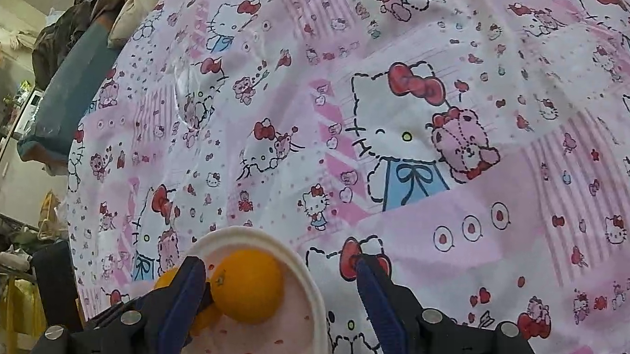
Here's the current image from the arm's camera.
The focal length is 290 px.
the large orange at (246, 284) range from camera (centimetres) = 20.5
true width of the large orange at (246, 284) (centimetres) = 5.8
